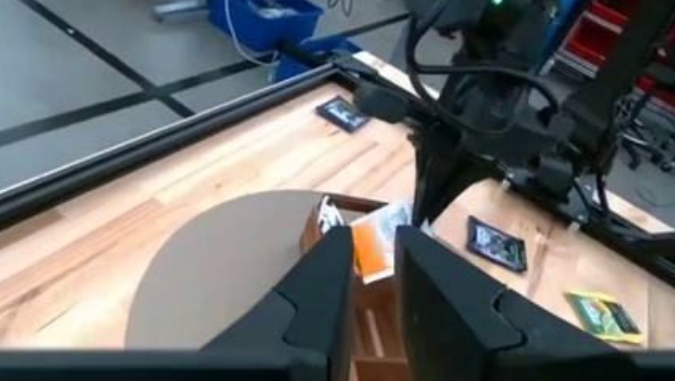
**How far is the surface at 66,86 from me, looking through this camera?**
The surface at 66,86 sits about 77.1 inches away.

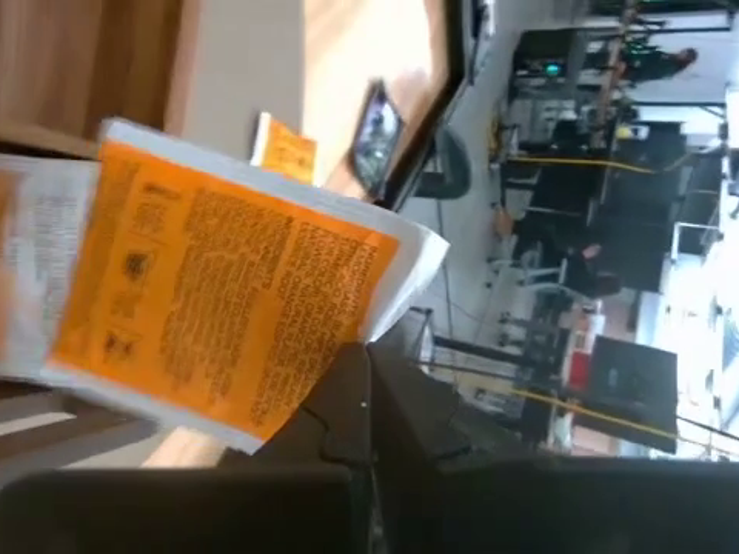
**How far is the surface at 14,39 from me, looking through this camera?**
The surface at 14,39 sits about 5.5 inches away.

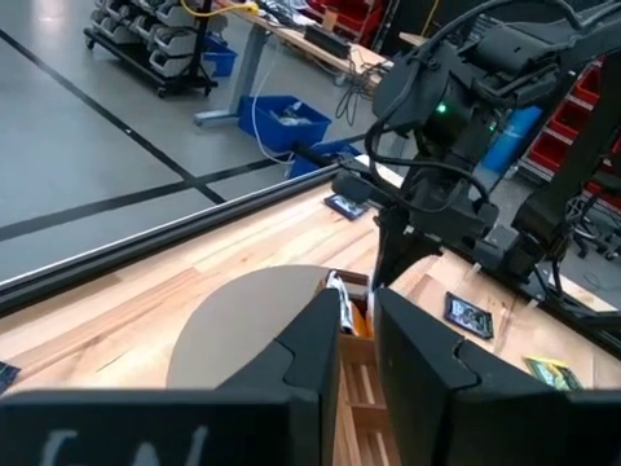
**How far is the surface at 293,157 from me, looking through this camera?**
The surface at 293,157 sits about 103.2 inches away.

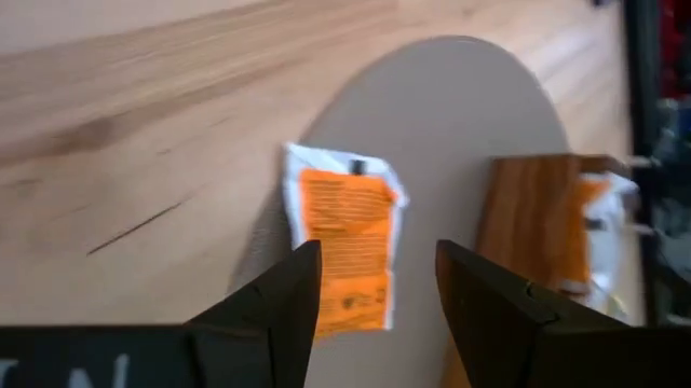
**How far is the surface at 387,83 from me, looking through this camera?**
The surface at 387,83 sits about 6.4 inches away.

